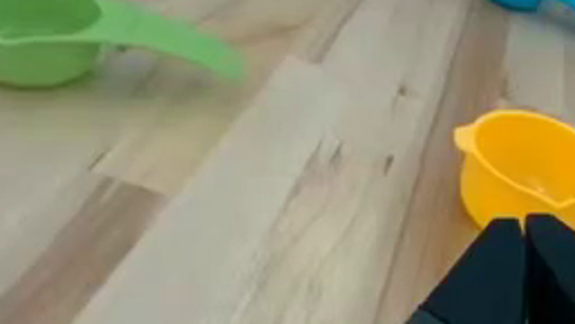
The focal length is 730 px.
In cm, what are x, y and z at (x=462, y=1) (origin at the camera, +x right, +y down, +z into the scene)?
(14.3, -13.3, 57.8)

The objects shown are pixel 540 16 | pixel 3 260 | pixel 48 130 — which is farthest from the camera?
pixel 540 16

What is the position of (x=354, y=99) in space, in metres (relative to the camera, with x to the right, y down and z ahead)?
(0.040, -0.036, 0.422)

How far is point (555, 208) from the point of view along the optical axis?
0.293 meters

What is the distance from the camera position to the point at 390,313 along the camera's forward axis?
288 millimetres

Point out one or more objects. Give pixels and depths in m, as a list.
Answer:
- yellow cup [542, 166]: 0.342 m

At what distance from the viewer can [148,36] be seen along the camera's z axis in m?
0.380

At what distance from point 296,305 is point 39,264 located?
0.305 feet

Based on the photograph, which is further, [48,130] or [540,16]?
[540,16]

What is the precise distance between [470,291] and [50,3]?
1.189ft

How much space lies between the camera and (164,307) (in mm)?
279

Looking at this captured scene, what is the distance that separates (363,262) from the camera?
0.311 metres

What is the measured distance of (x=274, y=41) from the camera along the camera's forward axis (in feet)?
1.519

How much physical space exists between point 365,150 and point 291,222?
7.3cm

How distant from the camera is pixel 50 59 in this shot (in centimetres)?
36.9

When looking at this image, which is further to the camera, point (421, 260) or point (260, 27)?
point (260, 27)

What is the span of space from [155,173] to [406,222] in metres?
0.114

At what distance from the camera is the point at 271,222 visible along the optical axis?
0.326 m
